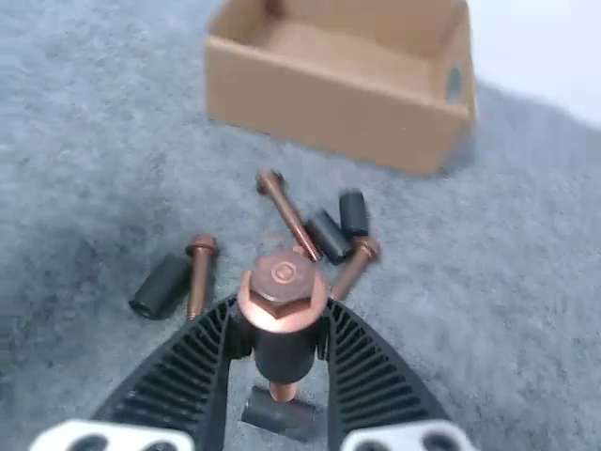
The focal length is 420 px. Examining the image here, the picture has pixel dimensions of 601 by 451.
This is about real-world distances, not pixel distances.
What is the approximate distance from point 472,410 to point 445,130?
0.175m

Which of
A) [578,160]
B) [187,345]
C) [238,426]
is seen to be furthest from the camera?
[578,160]

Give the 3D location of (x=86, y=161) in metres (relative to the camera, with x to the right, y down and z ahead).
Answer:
(-0.151, -0.044, 0.287)

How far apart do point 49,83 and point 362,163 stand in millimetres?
247

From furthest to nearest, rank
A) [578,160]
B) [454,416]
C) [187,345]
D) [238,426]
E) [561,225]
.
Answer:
[578,160] > [561,225] > [454,416] > [238,426] > [187,345]

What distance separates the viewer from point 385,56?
42.8cm

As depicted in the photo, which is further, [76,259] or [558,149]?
[558,149]

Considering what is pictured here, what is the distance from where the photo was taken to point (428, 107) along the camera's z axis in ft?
0.911

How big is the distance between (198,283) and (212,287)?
0.014 m

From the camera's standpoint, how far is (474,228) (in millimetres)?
316

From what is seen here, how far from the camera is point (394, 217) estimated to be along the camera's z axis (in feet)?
1.013

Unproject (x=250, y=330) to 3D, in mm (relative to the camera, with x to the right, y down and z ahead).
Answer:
(-16, 28, 112)

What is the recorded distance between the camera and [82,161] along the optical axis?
287mm

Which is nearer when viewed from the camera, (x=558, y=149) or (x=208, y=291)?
(x=208, y=291)

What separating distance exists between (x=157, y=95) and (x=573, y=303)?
0.343 m

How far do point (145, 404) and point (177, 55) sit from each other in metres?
0.352

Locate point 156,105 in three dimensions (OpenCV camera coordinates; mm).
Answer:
(-119, -93, 330)

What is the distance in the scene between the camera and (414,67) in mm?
427

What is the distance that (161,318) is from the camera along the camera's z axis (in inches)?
9.06

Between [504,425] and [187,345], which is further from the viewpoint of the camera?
[504,425]

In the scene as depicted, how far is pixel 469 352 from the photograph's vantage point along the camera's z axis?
0.256 metres

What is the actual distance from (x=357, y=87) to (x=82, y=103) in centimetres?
20.4

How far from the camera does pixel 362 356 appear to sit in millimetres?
99
